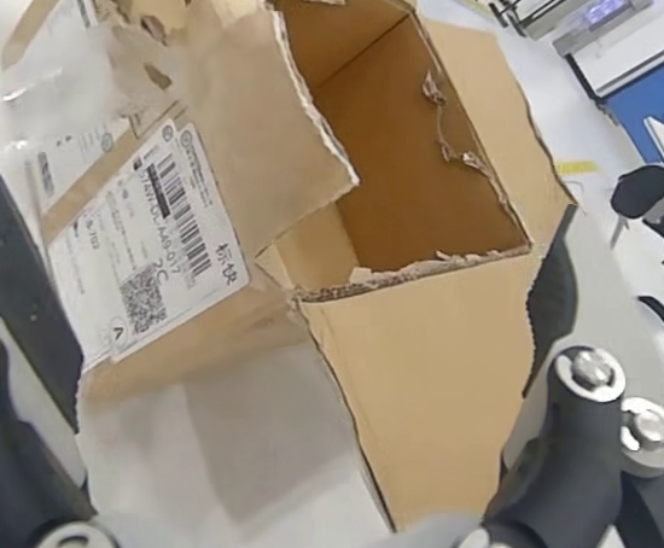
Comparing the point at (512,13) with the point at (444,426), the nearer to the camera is the point at (444,426).
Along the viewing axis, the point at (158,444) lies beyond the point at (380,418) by 10.3 cm.
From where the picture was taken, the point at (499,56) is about 56.1 cm away.
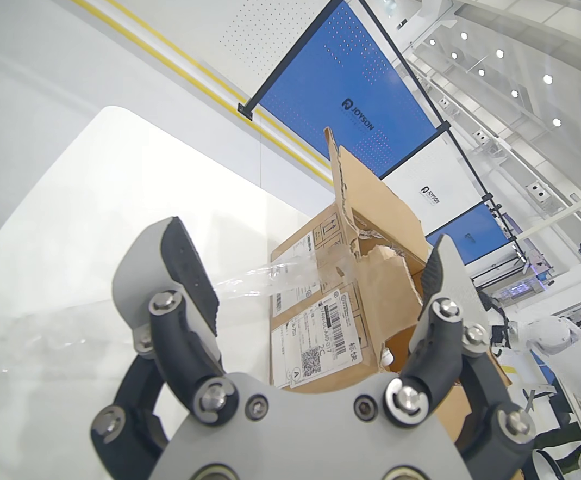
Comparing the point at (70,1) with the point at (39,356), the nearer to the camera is the point at (39,356).
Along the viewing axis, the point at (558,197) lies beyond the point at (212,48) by 307.5 cm.
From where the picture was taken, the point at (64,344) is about 22.9 cm away.
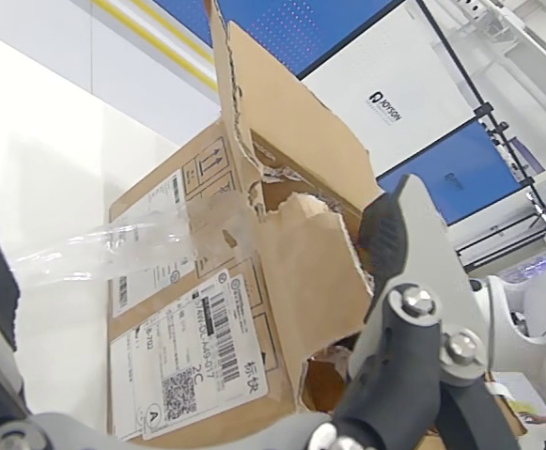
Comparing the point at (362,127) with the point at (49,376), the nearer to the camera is the point at (49,376).
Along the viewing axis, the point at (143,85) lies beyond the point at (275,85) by 140.0 cm.
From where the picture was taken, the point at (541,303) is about 41.7 cm away.
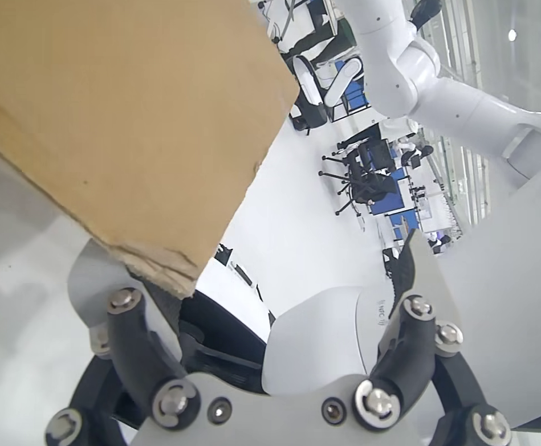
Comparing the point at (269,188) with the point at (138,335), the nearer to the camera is the point at (138,335).
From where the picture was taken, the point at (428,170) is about 530.1 cm away.
